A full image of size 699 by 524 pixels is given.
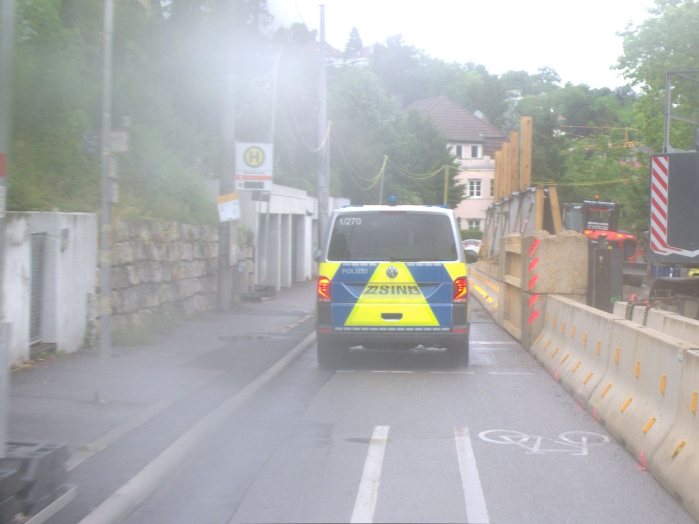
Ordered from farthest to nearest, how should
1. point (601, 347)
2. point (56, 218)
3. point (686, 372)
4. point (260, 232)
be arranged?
point (260, 232), point (56, 218), point (601, 347), point (686, 372)

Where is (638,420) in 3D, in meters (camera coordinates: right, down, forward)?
(2.17, 1.19, 11.26)

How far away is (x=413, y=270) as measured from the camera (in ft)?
54.9

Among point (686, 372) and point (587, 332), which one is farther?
point (587, 332)

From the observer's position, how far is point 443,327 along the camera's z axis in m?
16.9

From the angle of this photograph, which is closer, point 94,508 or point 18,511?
point 18,511

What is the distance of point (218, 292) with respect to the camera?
1117 inches

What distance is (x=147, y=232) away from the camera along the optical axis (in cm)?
2267

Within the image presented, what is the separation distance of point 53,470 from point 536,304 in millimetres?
14270

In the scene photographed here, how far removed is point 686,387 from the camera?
1009cm

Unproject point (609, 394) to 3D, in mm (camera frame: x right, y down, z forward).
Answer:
(2278, 1153, 13103)

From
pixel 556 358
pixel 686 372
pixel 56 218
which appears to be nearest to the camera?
pixel 686 372

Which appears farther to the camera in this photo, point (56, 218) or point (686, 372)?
point (56, 218)

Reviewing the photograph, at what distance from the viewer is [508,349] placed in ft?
67.3

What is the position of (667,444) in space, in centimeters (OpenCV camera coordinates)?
(213, 121, 1002)

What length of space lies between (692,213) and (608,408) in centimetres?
719

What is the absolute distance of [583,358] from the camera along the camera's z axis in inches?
617

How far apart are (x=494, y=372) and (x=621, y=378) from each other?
401 centimetres

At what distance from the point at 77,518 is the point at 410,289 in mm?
11738

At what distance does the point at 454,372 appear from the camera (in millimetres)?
16781

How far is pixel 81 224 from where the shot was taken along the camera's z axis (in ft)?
56.9

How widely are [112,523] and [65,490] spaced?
0.38 metres

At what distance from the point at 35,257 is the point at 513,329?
11.2m
